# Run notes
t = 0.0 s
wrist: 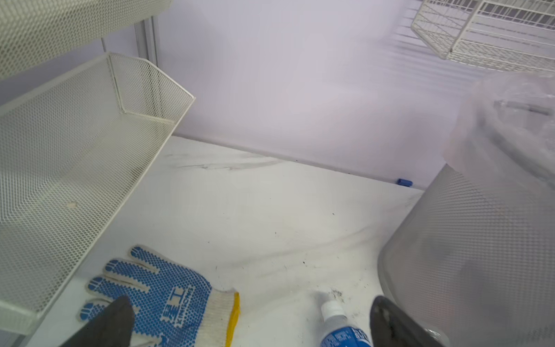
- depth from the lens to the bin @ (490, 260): 11 in
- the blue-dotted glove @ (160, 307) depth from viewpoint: 12 in
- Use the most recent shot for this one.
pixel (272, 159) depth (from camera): 24 in
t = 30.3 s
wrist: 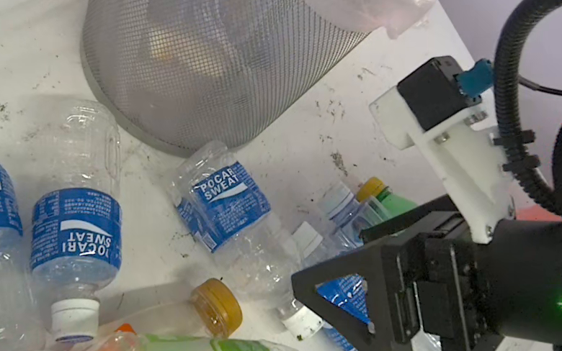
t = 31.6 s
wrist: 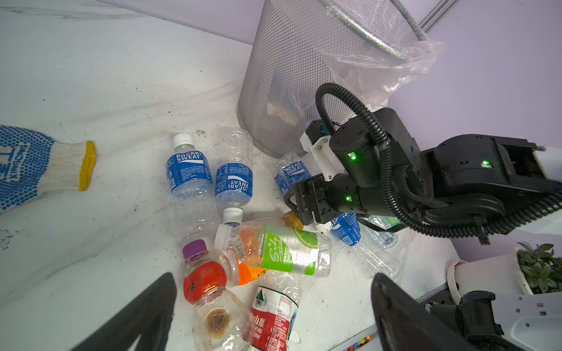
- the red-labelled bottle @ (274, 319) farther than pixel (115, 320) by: 8 in
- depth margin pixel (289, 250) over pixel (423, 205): 3 in
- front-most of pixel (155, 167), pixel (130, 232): pixel (130, 232)
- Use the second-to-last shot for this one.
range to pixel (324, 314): 12 in
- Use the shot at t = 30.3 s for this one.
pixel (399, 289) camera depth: 10 in
